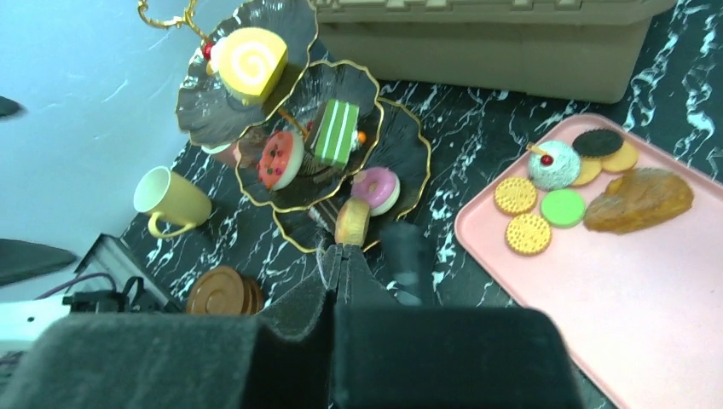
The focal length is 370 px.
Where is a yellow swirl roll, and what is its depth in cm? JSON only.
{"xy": [254, 53], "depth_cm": 30.6}
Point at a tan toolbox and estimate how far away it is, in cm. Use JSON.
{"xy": [538, 47], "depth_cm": 39.4}
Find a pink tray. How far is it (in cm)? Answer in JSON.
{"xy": [626, 289], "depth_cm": 36.3}
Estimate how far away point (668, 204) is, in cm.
35.6
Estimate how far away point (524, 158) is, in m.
0.447
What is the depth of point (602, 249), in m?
0.385
